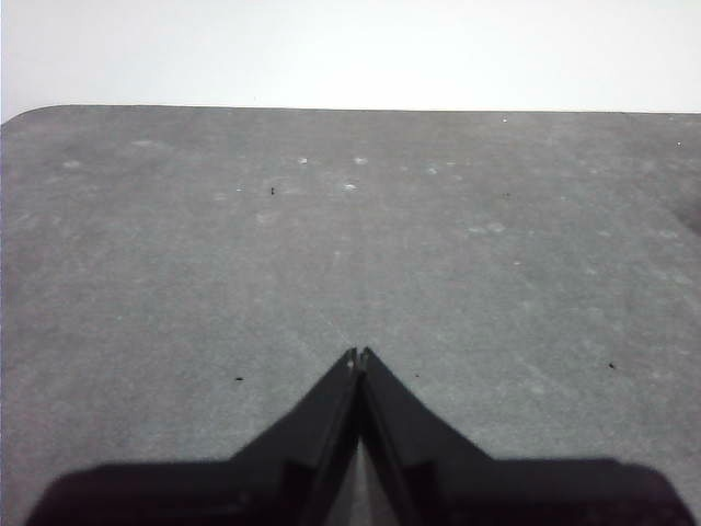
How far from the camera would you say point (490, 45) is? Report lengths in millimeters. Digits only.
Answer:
692
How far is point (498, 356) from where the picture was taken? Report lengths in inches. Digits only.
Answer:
12.0
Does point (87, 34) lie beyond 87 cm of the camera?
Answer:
no
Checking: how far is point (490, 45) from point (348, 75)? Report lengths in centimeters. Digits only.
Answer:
19.9
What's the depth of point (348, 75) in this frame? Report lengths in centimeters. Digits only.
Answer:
69.6
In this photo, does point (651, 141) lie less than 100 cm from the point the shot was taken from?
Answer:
yes
